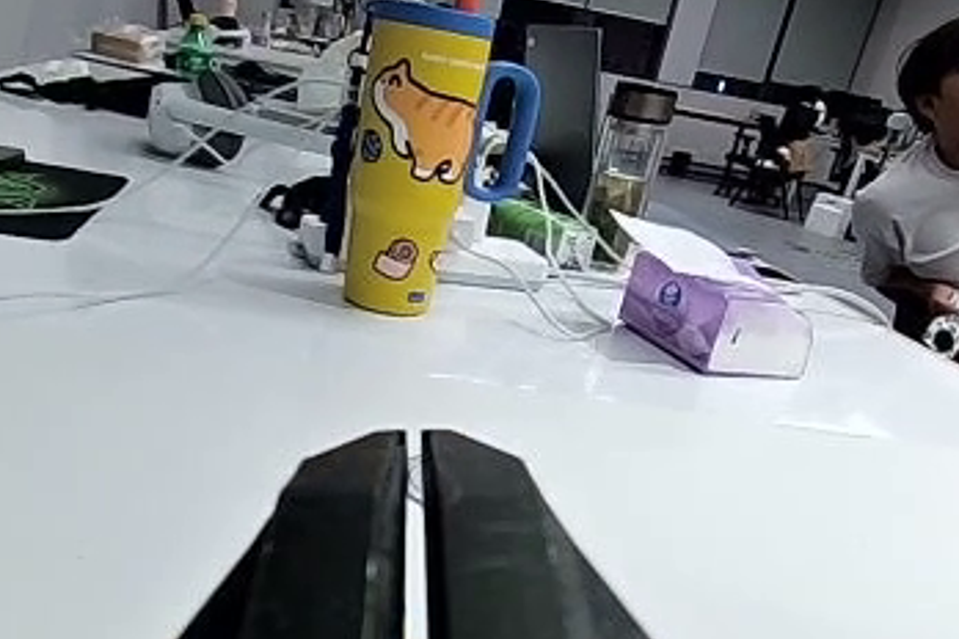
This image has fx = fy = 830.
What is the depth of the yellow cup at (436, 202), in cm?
55.1
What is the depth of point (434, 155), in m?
0.561
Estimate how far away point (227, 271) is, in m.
0.624
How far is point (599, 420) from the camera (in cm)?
48.4
